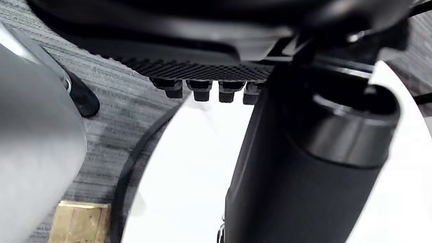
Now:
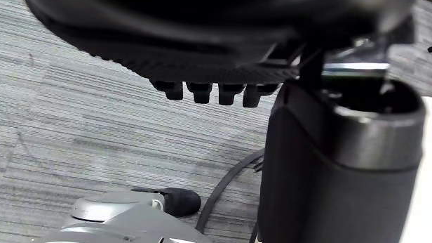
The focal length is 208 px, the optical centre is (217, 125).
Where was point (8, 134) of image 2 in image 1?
out of view
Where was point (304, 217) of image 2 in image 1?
on the gripper
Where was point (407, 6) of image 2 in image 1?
on the gripper
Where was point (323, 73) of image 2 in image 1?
moved
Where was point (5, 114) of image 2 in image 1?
out of view
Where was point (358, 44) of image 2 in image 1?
moved
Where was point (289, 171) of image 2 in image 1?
on the gripper
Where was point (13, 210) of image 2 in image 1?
out of view
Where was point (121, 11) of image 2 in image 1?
on the gripper
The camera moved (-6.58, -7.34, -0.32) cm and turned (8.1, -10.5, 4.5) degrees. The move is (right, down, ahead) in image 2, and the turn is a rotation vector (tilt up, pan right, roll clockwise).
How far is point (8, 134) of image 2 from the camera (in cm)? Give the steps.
Same point in image 1: out of view, so can't triangulate
Estimated depth: about 52.3 cm
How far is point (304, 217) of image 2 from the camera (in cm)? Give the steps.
Same point in image 1: it moves with the camera, so can't triangulate
Estimated depth: about 5.2 cm
